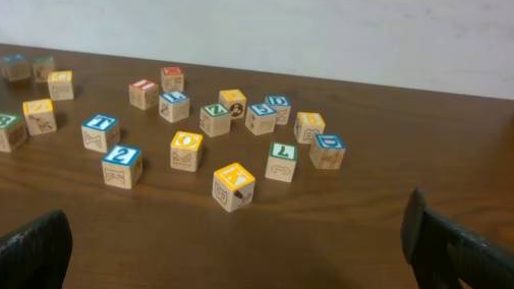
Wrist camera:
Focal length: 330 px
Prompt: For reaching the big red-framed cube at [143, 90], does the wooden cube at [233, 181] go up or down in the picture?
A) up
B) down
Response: A

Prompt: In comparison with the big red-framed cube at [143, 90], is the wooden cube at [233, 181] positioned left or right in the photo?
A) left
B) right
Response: B

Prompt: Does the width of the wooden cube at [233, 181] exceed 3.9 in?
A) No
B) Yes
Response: A

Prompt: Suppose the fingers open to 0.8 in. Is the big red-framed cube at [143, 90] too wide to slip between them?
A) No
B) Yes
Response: B

